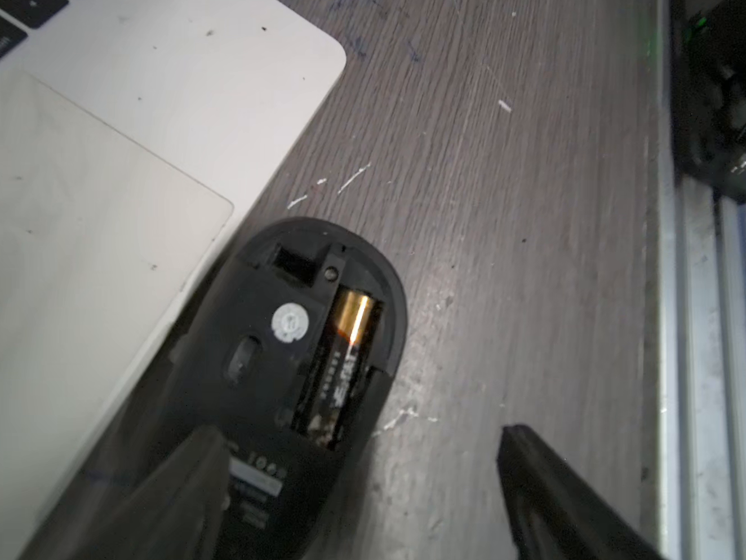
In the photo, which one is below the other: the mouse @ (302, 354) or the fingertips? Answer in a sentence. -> The fingertips appear below the mouse @ (302, 354) in the photo.
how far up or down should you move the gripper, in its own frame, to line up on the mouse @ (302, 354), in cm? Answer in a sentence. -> On the wrist cam picture, the mouse @ (302, 354) is away from where the fingers aim, vertically, by 1.3 cm up.
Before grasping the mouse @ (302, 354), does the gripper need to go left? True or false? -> True
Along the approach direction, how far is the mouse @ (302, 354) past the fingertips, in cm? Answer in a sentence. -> The forward distance from the fingertips along the tool axis to the mouse @ (302, 354) is 1.8 cm.
